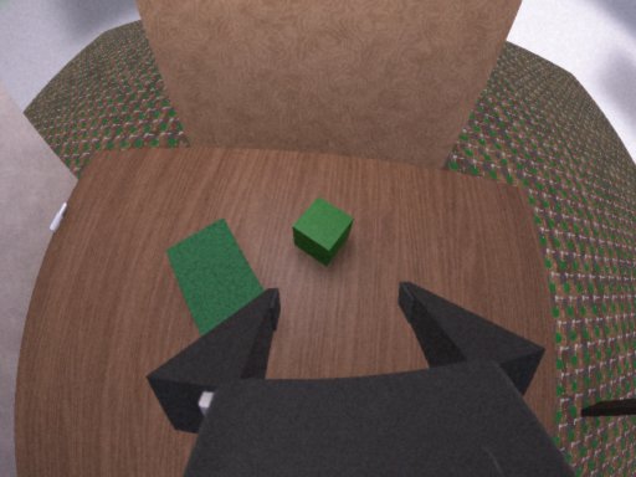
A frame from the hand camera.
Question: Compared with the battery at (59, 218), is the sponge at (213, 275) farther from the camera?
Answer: Nope

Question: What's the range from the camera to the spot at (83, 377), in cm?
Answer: ~22.8 centimetres

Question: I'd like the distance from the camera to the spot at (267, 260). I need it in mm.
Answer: ~308 millimetres

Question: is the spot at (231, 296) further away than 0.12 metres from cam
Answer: Yep

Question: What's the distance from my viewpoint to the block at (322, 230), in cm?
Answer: ~27.6 centimetres

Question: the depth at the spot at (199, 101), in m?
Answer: ~0.638 metres

